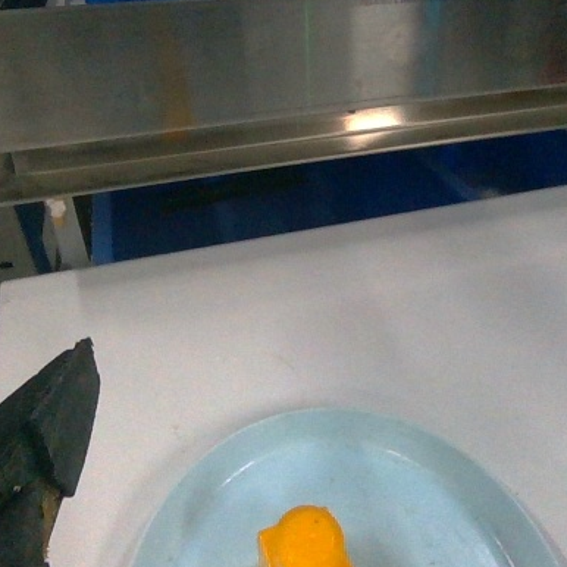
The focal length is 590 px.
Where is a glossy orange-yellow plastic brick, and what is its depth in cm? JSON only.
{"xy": [304, 547], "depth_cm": 21.3}
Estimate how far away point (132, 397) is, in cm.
32.9
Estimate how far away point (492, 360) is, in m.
0.356
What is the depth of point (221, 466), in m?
0.285
